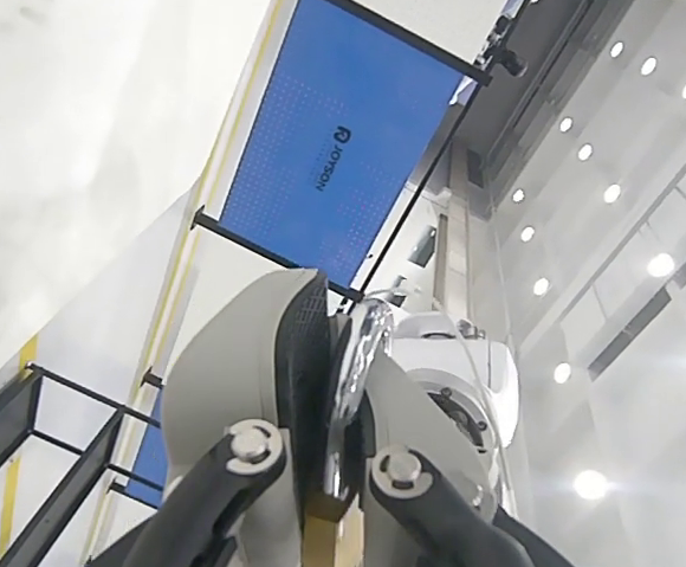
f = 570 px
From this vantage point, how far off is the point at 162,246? Somewhere near 328.2 cm.
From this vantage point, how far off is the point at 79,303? Somewhere near 244.5 cm.
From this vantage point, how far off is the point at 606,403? Somewhere near 970.4 cm.
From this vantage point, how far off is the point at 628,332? Somewhere near 1004.9 cm.
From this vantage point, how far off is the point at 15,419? Somewhere near 216.2 cm.
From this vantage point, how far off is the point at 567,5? Somewhere near 1231.1 cm.
